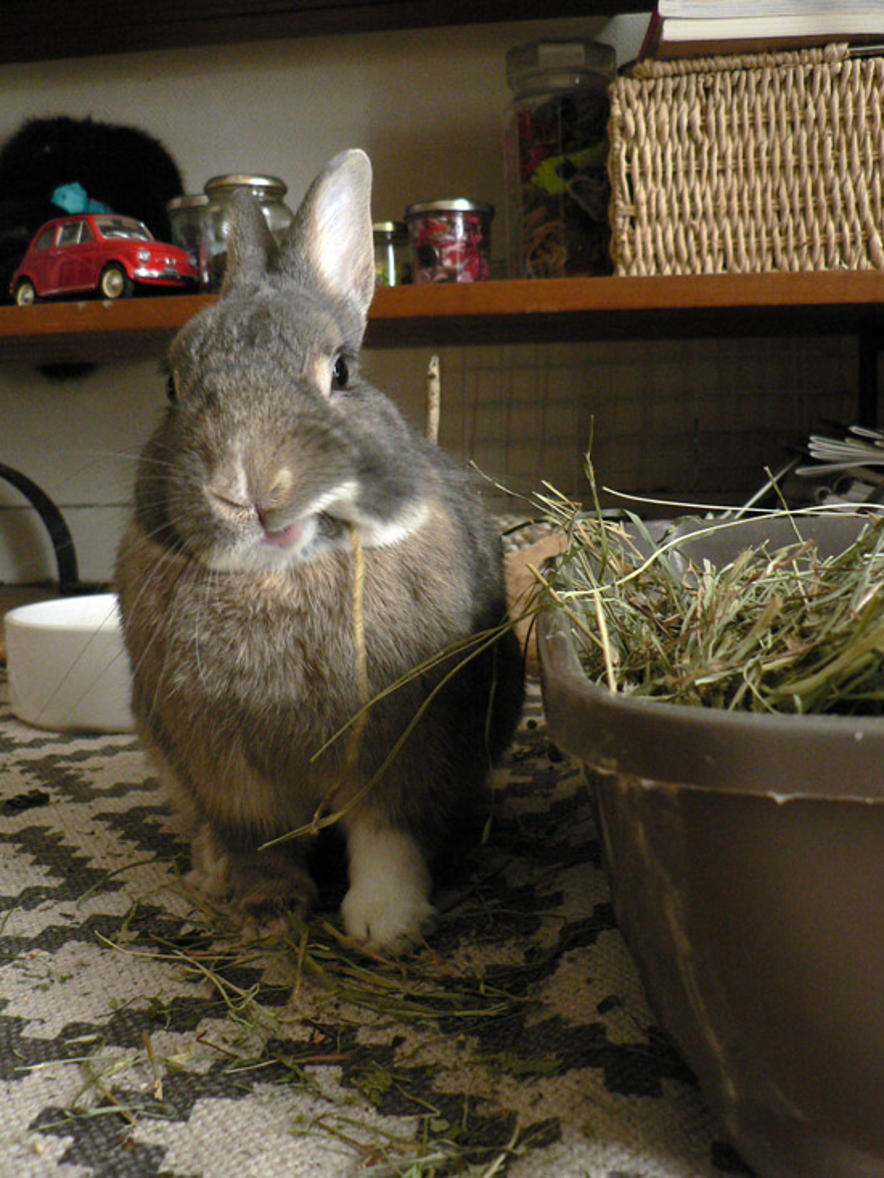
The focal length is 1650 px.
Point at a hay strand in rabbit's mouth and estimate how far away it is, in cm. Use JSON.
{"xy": [359, 683], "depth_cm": 72.9}
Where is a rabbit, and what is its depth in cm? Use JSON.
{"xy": [290, 593], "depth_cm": 72.5}
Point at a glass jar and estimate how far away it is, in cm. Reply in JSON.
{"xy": [558, 158], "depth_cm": 127.9}
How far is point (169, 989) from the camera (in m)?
0.719
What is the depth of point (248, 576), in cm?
72.3
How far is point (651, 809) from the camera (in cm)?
55.2
